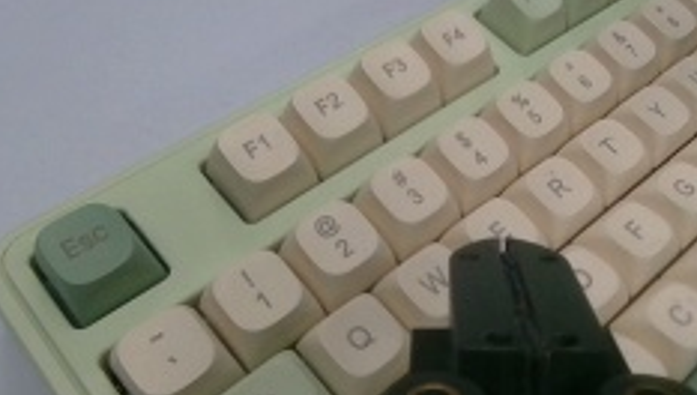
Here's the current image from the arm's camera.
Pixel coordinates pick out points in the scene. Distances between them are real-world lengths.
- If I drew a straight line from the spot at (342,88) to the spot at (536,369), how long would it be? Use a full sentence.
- The real-world distance between the spot at (342,88) and the spot at (536,369) is approximately 9.5 cm.
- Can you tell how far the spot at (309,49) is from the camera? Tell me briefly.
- The spot at (309,49) sits 21.8 cm from the camera.
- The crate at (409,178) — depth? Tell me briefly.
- The camera can't see the crate from here.
